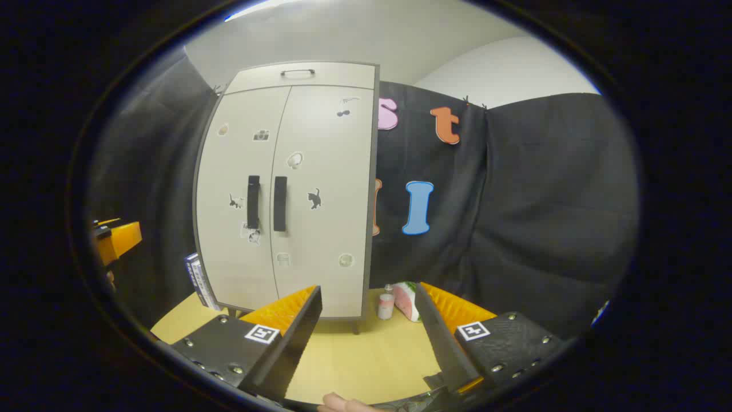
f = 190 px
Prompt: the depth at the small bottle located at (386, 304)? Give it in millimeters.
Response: 674 millimeters or so.

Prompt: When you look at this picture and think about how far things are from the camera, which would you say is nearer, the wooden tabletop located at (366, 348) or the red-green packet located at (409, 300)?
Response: Going with the wooden tabletop.

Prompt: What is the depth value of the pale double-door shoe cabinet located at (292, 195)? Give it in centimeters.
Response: The camera is 42.7 centimeters from the pale double-door shoe cabinet located at (292, 195).

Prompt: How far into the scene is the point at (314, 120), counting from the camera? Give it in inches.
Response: Around 16.4 inches.

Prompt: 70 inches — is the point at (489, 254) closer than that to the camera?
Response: yep

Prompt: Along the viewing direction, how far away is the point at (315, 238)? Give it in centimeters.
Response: Maybe 45.3 centimeters.

